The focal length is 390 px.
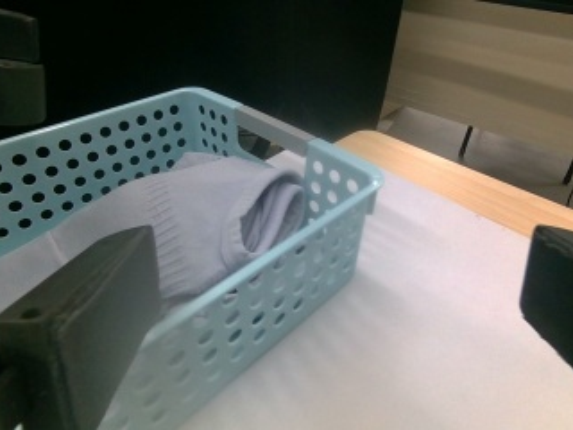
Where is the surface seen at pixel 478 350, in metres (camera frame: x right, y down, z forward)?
(0.114, 0.080, 0.225)

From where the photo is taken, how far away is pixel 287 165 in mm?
390

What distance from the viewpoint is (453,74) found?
1.293 metres

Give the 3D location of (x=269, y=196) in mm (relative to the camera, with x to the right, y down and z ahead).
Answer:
(-10, -12, 248)

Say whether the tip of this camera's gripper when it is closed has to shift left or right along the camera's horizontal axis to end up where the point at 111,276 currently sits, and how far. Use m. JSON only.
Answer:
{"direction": "left", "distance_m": 0.047}

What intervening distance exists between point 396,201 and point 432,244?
0.190 feet

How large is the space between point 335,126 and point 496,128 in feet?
1.841

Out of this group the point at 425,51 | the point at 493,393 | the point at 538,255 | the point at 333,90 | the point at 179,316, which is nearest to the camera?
the point at 538,255

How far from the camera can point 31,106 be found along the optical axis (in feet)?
0.512

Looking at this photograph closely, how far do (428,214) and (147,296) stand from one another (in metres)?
0.281

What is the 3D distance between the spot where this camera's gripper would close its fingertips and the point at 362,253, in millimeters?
186

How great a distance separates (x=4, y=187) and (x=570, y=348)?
0.325 metres

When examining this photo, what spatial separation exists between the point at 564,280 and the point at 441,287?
19.8 cm

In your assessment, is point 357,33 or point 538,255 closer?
point 538,255

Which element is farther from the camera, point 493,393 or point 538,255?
point 493,393

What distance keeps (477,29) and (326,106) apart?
1.790 ft

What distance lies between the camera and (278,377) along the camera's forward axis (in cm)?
21.8

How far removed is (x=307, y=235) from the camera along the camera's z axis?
18.5 cm

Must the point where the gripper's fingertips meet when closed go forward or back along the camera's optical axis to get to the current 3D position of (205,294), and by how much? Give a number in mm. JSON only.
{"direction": "forward", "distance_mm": 46}

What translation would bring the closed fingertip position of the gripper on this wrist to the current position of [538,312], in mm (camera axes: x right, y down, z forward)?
(41, 15, -29)

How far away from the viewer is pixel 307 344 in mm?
233

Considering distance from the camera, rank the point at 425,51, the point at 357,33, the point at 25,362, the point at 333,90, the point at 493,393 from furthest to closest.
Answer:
the point at 425,51, the point at 333,90, the point at 357,33, the point at 493,393, the point at 25,362

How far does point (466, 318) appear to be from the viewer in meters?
0.242

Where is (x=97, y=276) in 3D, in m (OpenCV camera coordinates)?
(-0.034, 0.011, 0.071)

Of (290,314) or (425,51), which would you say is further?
(425,51)

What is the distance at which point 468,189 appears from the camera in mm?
388

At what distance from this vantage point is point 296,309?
0.755 feet
